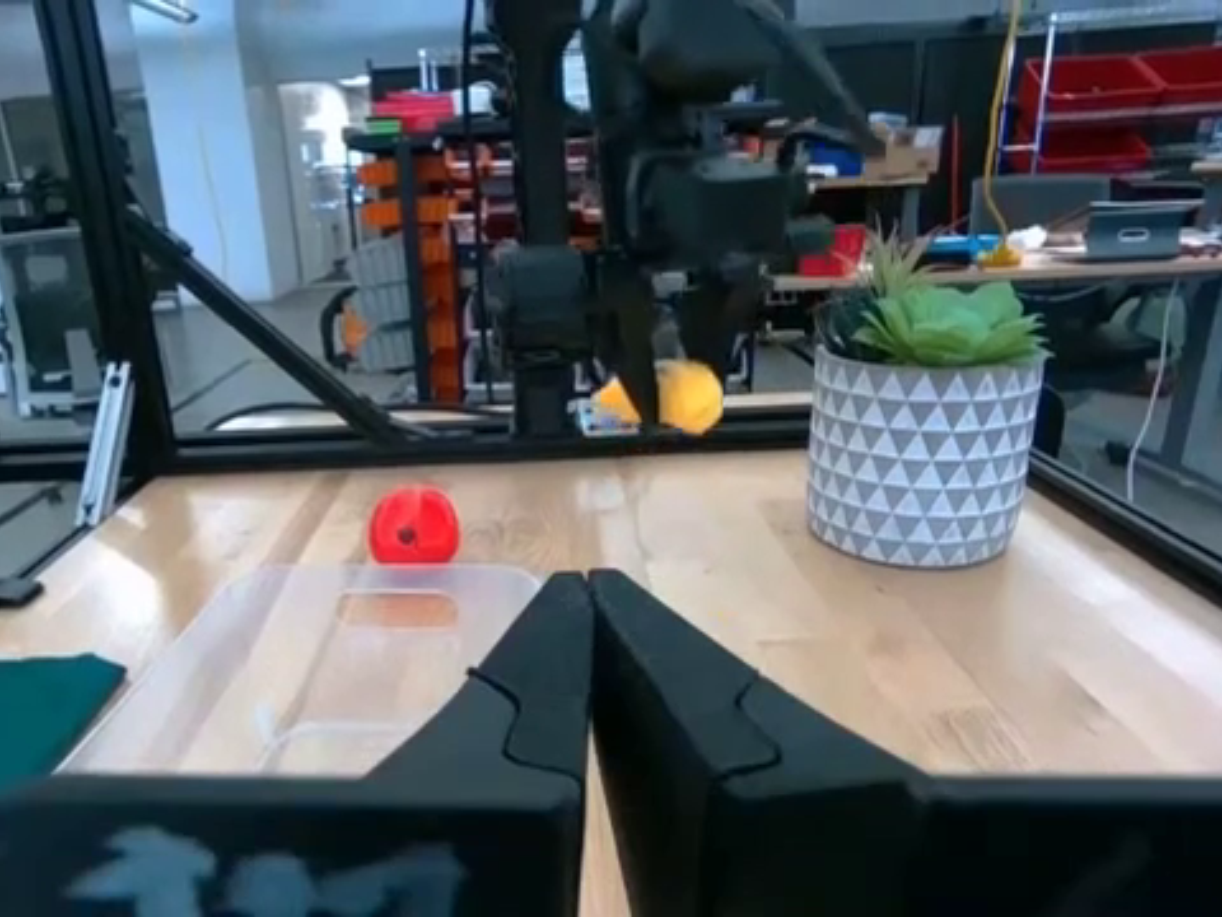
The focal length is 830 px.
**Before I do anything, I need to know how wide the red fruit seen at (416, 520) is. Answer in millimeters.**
Just about 55 mm.

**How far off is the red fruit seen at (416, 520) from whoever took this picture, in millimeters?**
525 mm or so.

